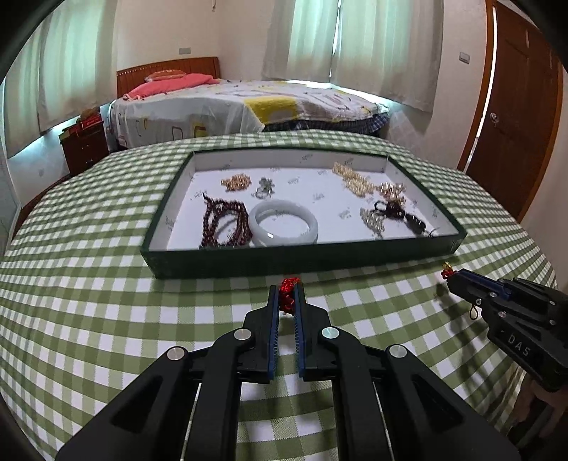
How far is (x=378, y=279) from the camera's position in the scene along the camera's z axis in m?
0.181

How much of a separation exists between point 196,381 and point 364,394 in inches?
2.34

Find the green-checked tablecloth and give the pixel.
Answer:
(107, 319)

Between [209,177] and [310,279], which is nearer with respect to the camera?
[310,279]

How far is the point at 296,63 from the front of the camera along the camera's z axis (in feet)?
4.950

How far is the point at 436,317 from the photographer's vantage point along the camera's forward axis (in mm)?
151

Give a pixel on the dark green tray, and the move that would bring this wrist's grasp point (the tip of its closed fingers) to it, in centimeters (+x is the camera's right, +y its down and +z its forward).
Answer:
[249,261], offset (-2.8, -1.7, 2.9)

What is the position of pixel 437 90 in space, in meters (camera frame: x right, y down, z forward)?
(1.149, -1.115, 1.065)

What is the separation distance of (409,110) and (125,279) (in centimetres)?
192.1

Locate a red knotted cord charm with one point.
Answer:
[288, 292]

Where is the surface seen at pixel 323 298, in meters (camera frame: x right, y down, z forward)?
(0.029, 0.048, 0.165)

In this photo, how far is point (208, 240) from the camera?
0.616 feet

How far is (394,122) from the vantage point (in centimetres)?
144.4

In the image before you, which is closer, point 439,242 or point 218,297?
point 218,297

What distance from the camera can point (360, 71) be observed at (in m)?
1.283

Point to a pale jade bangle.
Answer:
[283, 227]

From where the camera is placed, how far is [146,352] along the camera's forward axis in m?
0.114

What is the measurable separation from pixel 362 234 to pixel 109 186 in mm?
399

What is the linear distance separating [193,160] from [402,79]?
5.623 ft

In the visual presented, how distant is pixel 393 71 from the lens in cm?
113.6

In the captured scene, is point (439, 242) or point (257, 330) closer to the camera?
point (257, 330)
